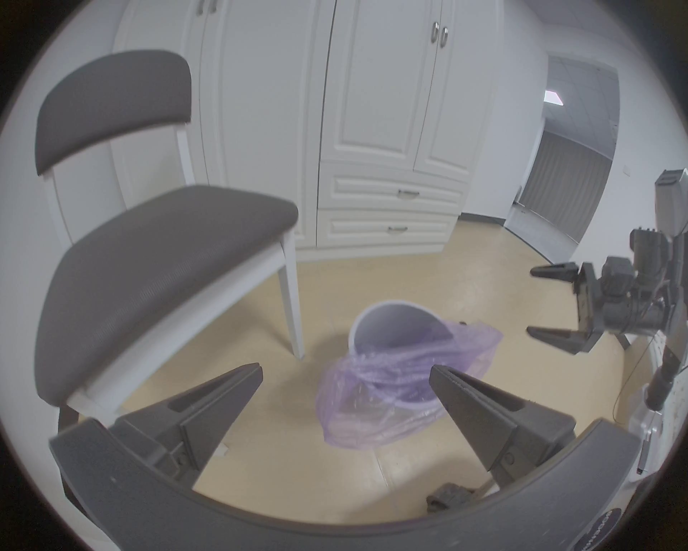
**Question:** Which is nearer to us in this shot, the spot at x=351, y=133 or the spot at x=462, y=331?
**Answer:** The spot at x=462, y=331

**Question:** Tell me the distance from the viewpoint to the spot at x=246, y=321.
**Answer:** 23.2 in

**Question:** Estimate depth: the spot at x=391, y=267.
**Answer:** 36.3 in

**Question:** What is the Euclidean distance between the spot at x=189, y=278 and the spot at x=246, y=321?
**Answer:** 20.5 in

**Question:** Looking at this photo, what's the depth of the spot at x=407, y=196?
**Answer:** 30.2 in

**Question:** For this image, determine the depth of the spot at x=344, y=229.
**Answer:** 31.9 in

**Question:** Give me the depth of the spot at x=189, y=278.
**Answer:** 5.3 in

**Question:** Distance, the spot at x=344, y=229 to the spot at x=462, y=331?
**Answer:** 24.4 in

